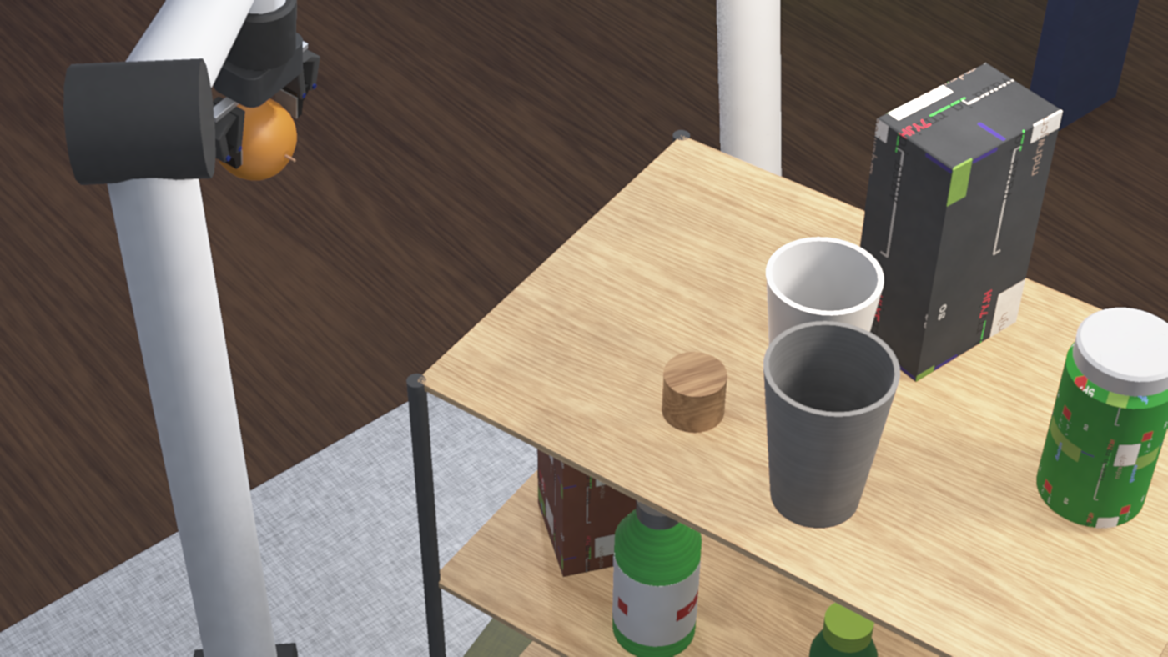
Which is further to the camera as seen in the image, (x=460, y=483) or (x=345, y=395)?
(x=345, y=395)

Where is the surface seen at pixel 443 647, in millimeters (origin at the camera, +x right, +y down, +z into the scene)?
(-101, 228, 1354)

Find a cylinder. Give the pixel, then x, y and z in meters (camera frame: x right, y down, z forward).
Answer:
(694, 392), at (0.066, 0.038, 1.125)

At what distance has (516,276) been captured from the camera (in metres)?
2.791

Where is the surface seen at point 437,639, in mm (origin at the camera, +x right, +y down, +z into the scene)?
(-104, 221, 1344)

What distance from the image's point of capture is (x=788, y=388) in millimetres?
1081

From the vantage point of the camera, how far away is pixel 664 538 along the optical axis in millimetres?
1191

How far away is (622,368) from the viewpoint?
3.884 feet

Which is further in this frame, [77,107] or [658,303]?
[658,303]

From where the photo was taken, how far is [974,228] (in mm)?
1114

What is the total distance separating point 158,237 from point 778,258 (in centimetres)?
35.4

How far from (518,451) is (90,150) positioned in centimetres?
74.8

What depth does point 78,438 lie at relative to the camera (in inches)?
100.24

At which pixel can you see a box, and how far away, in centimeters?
(955, 213), 109.0 centimeters

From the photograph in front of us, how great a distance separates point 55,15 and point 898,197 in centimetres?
247.9

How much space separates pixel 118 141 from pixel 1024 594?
0.548m

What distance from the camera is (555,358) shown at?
1190mm

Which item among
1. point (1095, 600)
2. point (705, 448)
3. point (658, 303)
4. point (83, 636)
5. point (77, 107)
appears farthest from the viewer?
point (83, 636)

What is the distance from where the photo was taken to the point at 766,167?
1.531 meters
